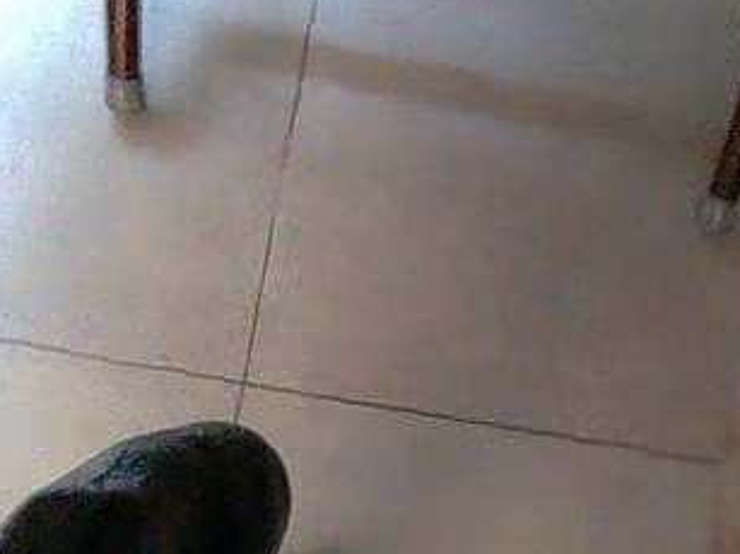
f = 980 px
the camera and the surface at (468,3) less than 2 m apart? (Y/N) Y
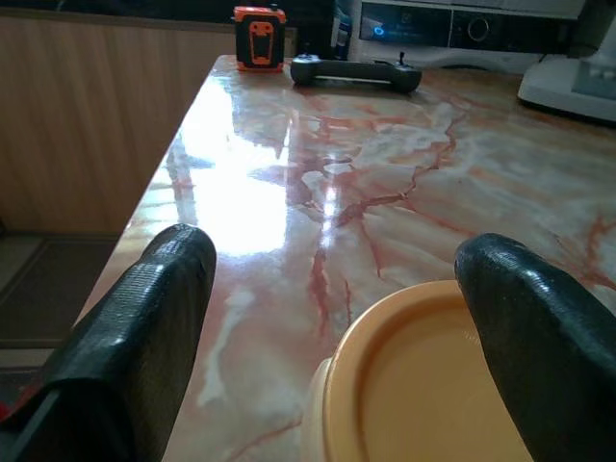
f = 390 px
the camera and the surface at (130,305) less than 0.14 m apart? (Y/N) Y
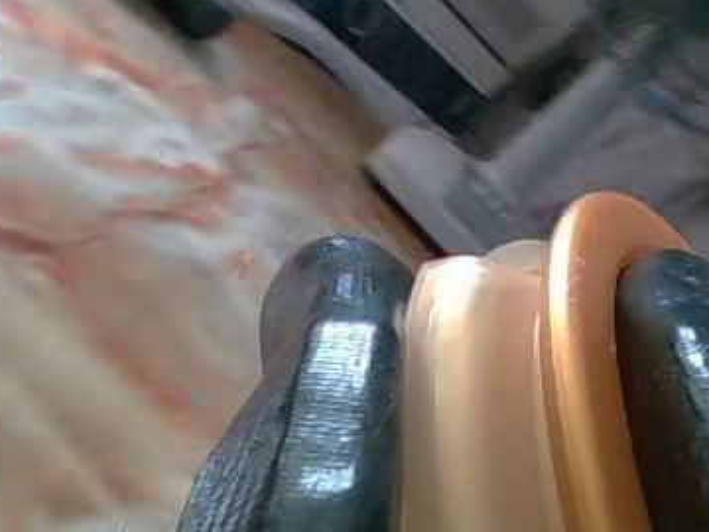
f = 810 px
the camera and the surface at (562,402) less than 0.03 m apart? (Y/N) N
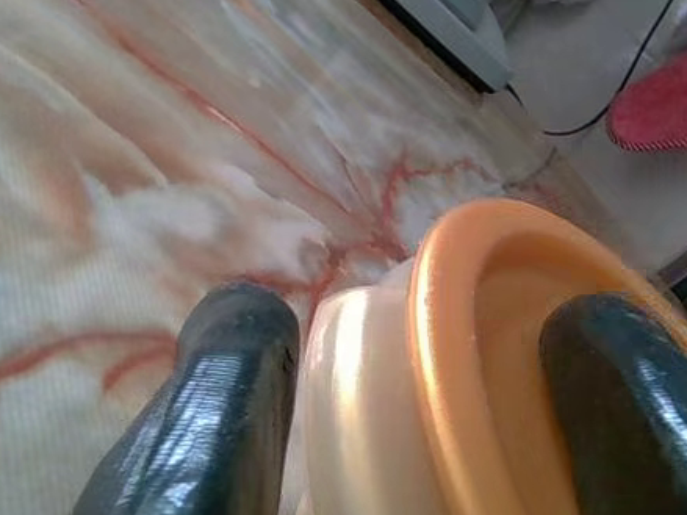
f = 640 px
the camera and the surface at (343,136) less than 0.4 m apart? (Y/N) Y
